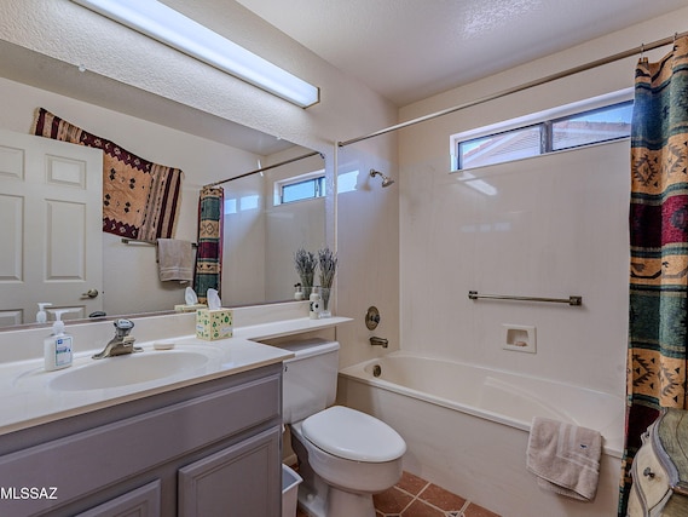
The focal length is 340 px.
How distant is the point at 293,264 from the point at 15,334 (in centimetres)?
122

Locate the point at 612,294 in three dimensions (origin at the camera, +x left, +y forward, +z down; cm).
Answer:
(-151, 192, 20)

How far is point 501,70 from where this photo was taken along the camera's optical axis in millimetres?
2288

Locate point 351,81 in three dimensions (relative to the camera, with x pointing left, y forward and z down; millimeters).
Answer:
(-48, 2333, -1226)

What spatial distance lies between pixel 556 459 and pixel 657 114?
1.48 metres

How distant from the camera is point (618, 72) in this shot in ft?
6.25

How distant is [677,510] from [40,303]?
1.78 meters

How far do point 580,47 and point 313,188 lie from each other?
1793 millimetres

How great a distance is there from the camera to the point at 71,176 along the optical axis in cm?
120

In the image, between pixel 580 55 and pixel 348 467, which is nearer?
pixel 348 467

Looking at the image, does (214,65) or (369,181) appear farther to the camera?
(369,181)

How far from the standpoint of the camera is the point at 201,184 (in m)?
1.57

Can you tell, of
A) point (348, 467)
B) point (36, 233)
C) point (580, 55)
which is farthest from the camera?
point (580, 55)

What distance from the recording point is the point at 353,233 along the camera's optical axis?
2.35 m

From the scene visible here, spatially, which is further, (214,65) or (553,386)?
(553,386)

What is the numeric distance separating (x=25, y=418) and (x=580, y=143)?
2720 mm

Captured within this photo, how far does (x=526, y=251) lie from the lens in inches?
86.7

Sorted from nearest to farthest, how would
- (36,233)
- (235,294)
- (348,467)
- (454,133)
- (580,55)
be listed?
(36,233)
(348,467)
(235,294)
(580,55)
(454,133)

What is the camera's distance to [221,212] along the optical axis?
5.42 ft

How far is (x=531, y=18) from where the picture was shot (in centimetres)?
179

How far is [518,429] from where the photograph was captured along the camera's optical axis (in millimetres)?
1569

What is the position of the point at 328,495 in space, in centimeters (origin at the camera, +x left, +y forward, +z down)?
(7, 154, 109)

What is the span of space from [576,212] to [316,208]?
1567 mm
